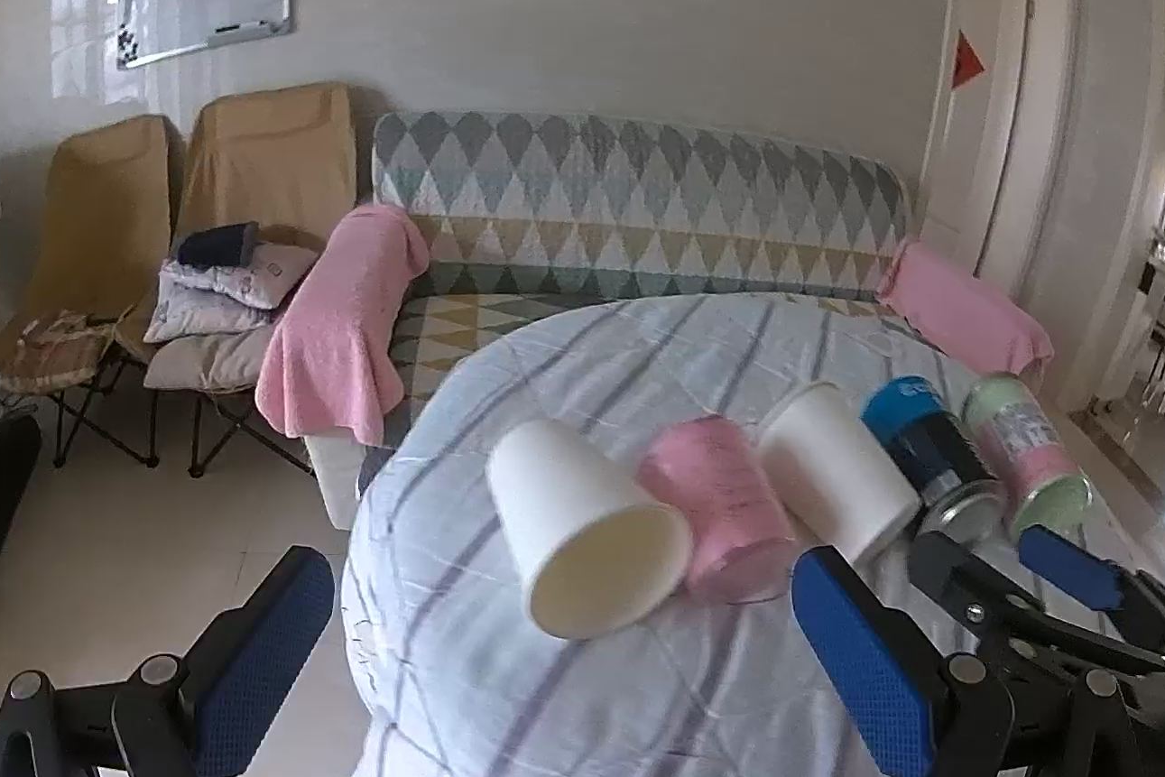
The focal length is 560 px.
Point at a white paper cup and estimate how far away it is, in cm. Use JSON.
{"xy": [581, 528], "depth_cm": 18.9}
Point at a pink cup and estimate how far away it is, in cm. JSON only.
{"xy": [716, 510], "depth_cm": 22.1}
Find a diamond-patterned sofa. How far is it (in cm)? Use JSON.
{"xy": [644, 203], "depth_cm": 131.0}
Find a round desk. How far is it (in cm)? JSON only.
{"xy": [662, 744], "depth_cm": 17.7}
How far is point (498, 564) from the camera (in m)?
0.25
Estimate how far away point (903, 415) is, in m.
0.29
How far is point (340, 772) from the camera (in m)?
0.71
